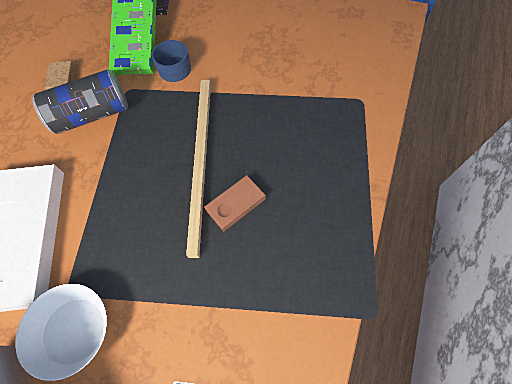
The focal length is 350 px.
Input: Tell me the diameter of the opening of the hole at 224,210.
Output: 21mm.
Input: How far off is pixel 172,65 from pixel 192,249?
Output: 310mm.
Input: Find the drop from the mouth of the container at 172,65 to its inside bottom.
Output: 34mm.
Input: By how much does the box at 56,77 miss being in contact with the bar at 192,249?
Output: 226mm.
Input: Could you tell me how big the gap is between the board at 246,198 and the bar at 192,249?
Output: 5mm.
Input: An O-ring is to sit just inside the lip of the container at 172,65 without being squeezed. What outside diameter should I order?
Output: 56mm.
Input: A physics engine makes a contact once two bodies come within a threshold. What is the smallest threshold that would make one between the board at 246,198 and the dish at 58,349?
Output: 171mm.
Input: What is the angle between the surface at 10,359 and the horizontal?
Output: 90°.
